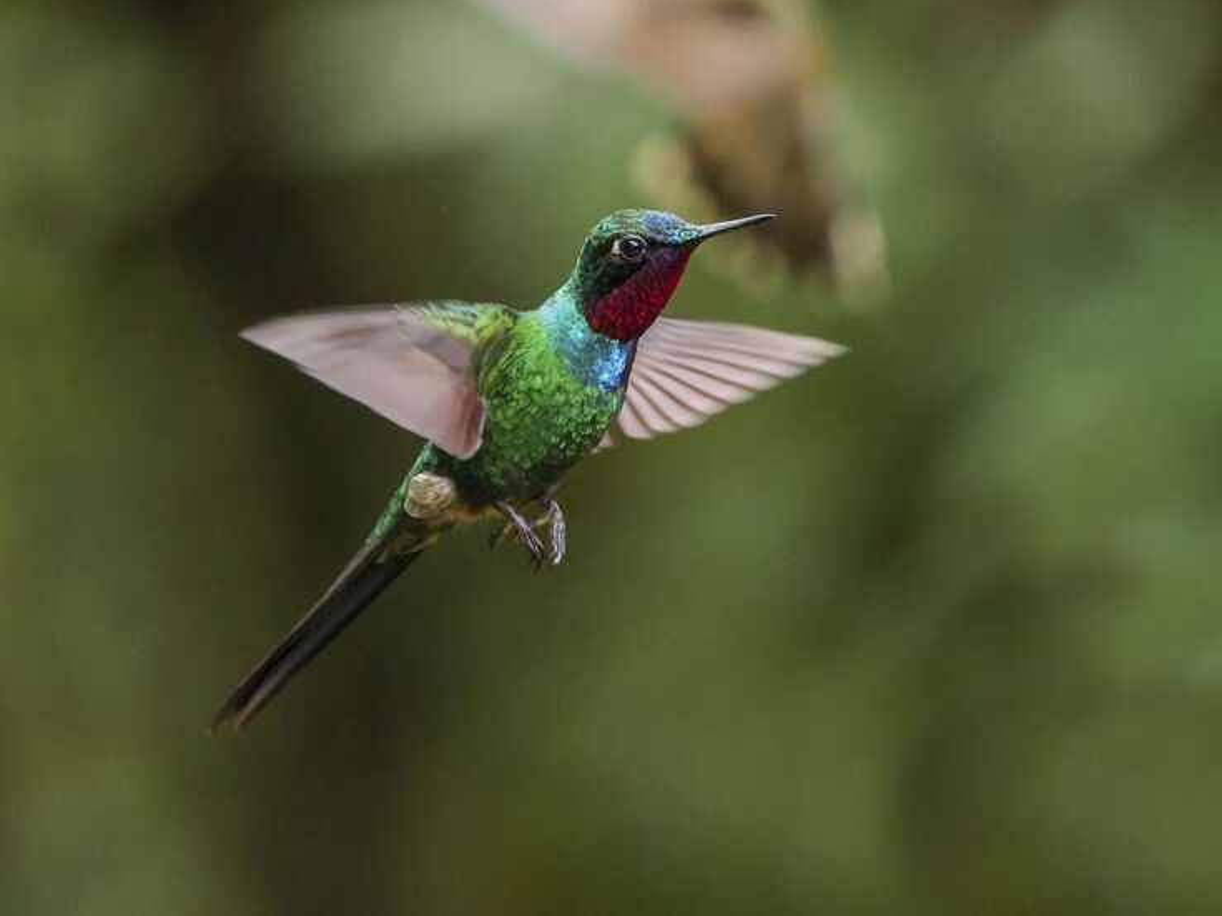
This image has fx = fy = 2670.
From the lens, the hummingbird at (519, 404) is about 36.6 centimeters away.
A ruler laid along the hummingbird at (519, 404) would read about 10.0 centimeters.
